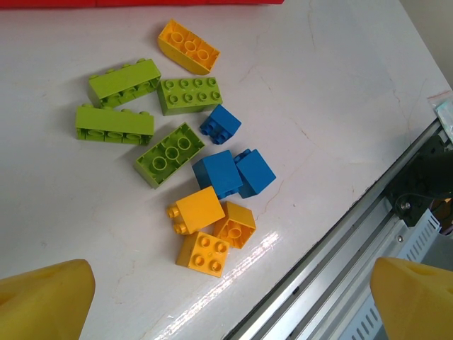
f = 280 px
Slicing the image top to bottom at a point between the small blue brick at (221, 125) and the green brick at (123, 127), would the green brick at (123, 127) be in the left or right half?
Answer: Left.
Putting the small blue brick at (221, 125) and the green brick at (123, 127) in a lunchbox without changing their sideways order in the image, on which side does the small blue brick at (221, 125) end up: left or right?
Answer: Right.
